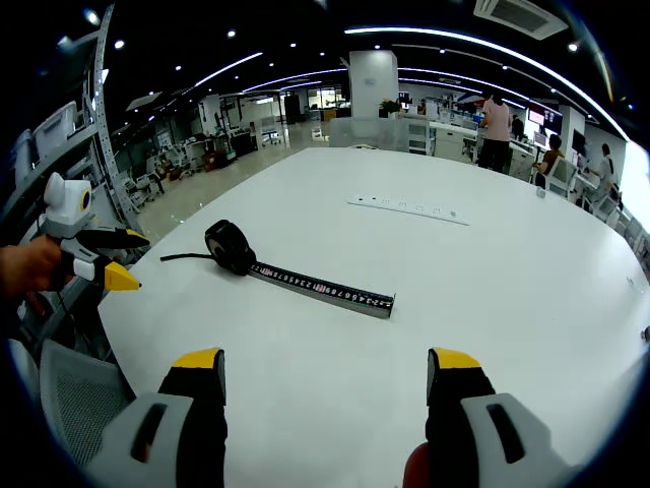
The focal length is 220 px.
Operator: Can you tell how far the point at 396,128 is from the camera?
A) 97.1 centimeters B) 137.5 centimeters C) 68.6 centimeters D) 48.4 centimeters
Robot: A)
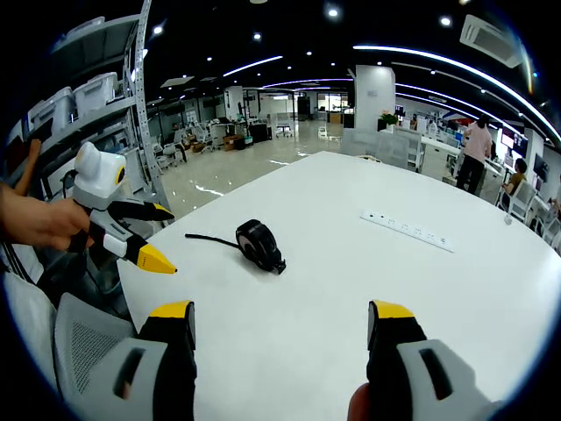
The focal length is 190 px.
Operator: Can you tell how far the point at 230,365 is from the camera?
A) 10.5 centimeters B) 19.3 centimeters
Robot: B)
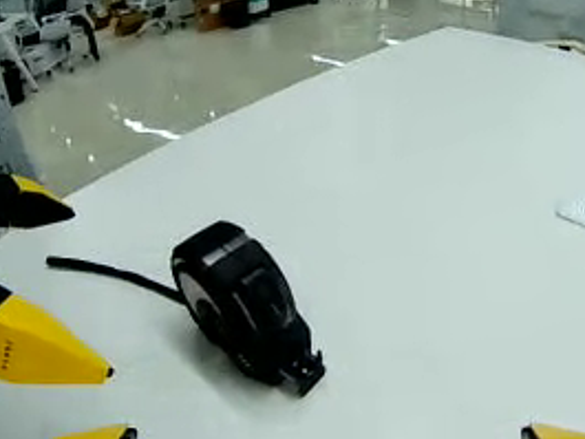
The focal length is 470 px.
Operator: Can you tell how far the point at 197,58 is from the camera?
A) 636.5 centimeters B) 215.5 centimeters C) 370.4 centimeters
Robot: C)
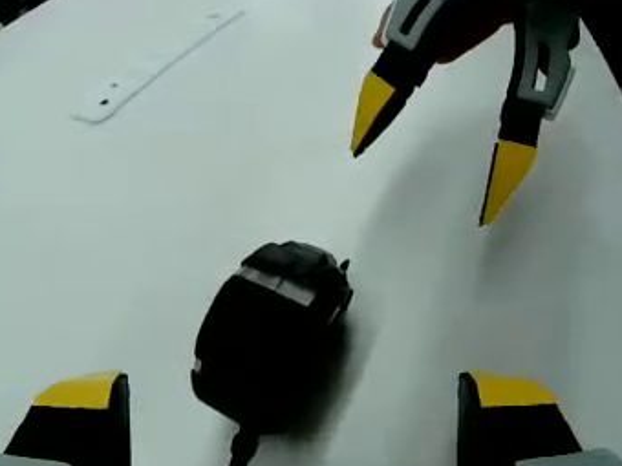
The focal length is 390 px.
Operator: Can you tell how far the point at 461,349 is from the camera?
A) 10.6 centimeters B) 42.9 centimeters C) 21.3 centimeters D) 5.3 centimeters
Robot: C)
